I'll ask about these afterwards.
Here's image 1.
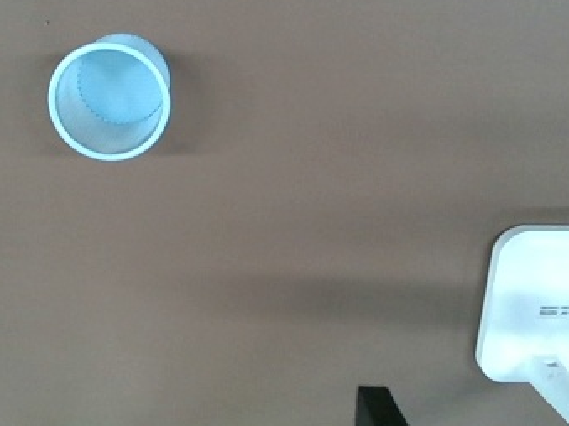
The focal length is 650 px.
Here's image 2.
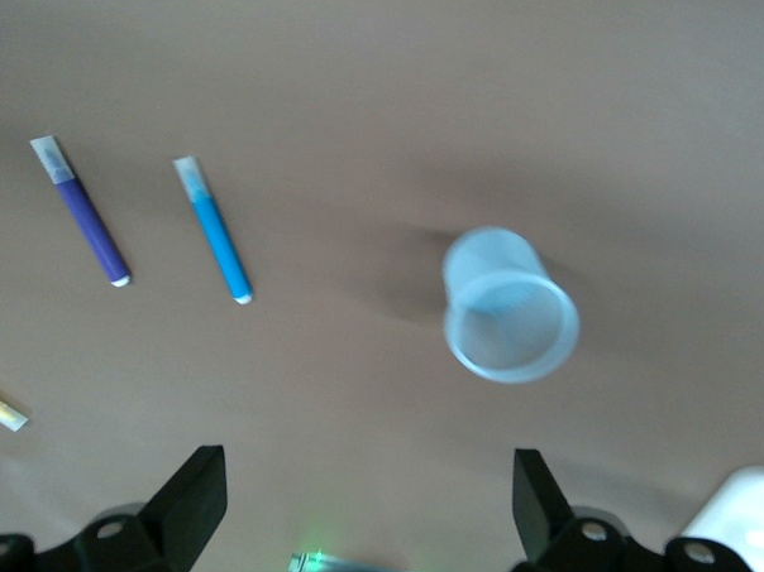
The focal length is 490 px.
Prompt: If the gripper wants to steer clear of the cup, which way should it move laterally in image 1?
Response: right

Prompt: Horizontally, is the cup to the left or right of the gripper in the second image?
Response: right

